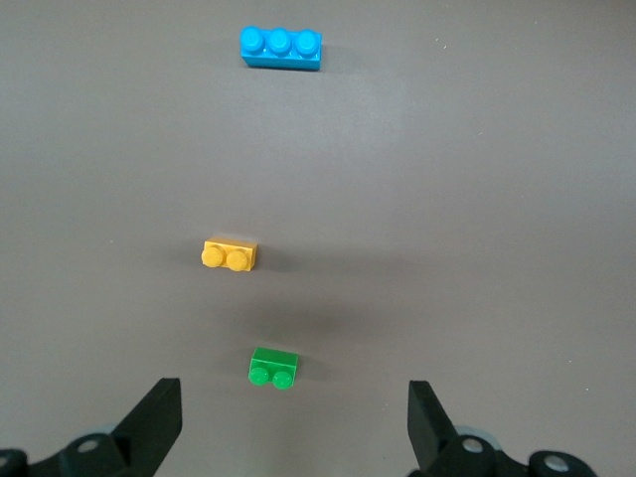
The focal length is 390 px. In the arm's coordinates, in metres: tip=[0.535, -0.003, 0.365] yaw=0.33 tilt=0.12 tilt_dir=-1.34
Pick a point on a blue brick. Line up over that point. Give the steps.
Blue brick: at (265, 49)
Where the gripper would land: (316, 232)
Error right in the picture ≈ -0.053 m
Error up in the picture ≈ 0.227 m
Picture right, in the arm's axes = (cos(yaw), sin(yaw)) = (cos(0.33), sin(0.33)) = (0.946, 0.324)
Picture up, in the arm's axes = (-sin(yaw), cos(yaw)) = (-0.324, 0.946)
Move = error right × picture right + error up × picture up = -0.053 × (0.946, 0.324) + 0.227 × (-0.324, 0.946) = (-0.124, 0.198) m
Target = tip + move = (0.535, -0.003) + (-0.124, 0.198) = (0.411, 0.195) m
Distance to move = √((-0.124)² + 0.198²) = 0.234 m
Lined up before moving (within 0.02 m)? 0.234 ≥ 0.02, so no
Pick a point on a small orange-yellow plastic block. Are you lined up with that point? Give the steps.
Small orange-yellow plastic block: at (231, 253)
Where the gripper would land: (316, 232)
Error right in the picture ≈ -0.107 m
Error up in the picture ≈ -0.016 m
Picture right, in the arm's axes = (cos(yaw), sin(yaw)) = (cos(0.33), sin(0.33)) = (0.946, 0.324)
Picture up, in the arm's axes = (-sin(yaw), cos(yaw)) = (-0.324, 0.946)
Move = error right × picture right + error up × picture up = -0.107 × (0.946, 0.324) + (-0.016) × (-0.324, 0.946) = (-0.096, -0.050) m
Target = tip + move = (0.535, -0.003) + (-0.096, -0.050) = (0.439, -0.053) m
Distance to move = √((-0.096)² + (-0.050)²) = 0.108 m
Lined up (within 0.02 m)? 0.108 ≥ 0.02, so no
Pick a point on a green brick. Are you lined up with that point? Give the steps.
Green brick: at (272, 367)
Where the gripper would land: (316, 232)
Error right in the picture ≈ -0.063 m
Error up in the picture ≈ -0.177 m
Picture right, in the arm's axes = (cos(yaw), sin(yaw)) = (cos(0.33), sin(0.33)) = (0.946, 0.324)
Picture up, in the arm's axes = (-sin(yaw), cos(yaw)) = (-0.324, 0.946)
Move = error right × picture right + error up × picture up = -0.063 × (0.946, 0.324) + (-0.177) × (-0.324, 0.946) = (-0.002, -0.188) m
Target = tip + move = (0.535, -0.003) + (-0.002, -0.188) = (0.533, -0.191) m
Distance to move = √((-0.002)² + (-0.188)²) = 0.188 m
Lined up (within 0.02 m)? 0.188 ≥ 0.02, so no
